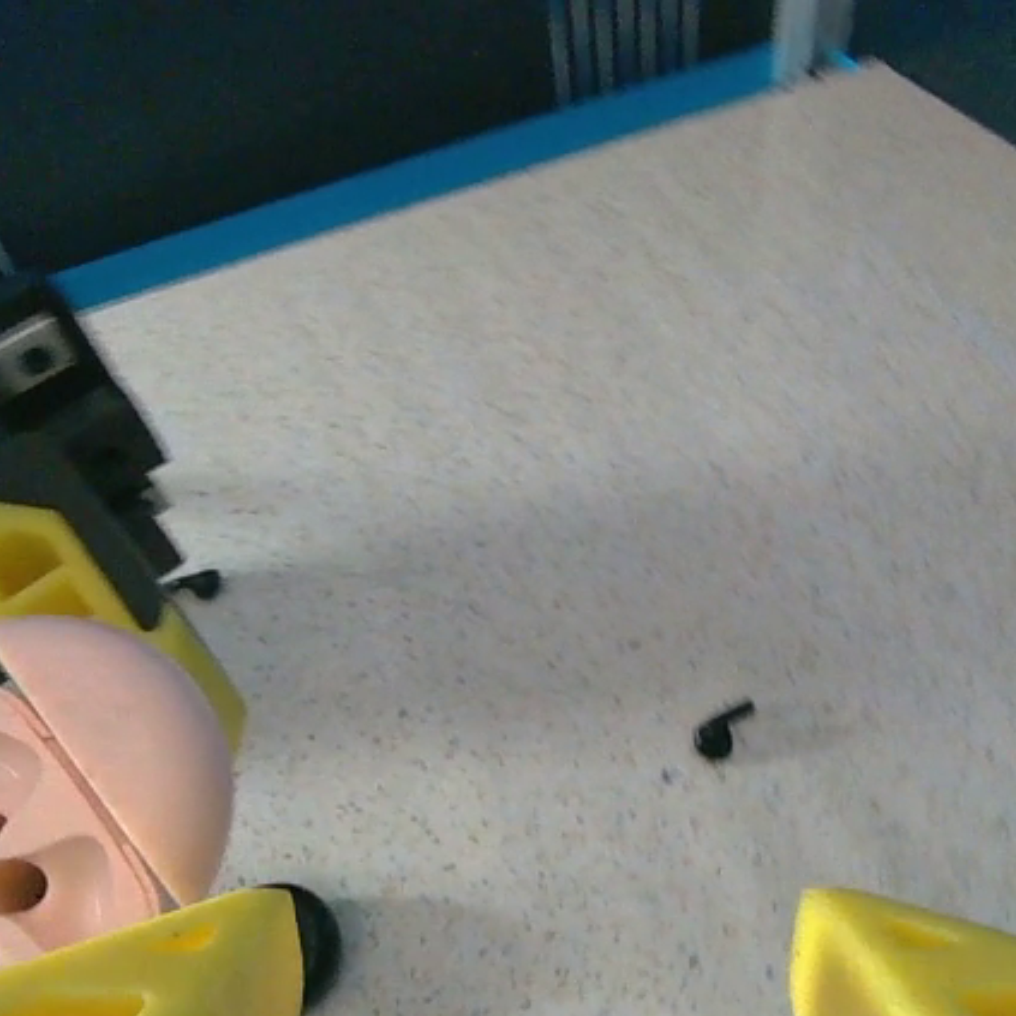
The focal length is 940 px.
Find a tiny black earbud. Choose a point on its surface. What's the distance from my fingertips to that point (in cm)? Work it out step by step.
Where the fingertips would meet: pixel (543, 935), depth: about 9.3 cm
Tiny black earbud: pixel (724, 728), depth: about 37.6 cm
Forward = object depth - fingertip depth = 37.6 - 9.3 = 28.3 cm
Right of the fingertips: about 7.6 cm
Down from the fingertips: about 2.2 cm
Total distance = sqrt(forward^2 + right^2 + down^2) = sqrt(28.3^2 + 7.6^2 + 2.2^2) = 29.4 cm
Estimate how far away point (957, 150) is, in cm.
63.0
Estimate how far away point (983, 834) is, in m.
0.349
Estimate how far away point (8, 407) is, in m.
0.172
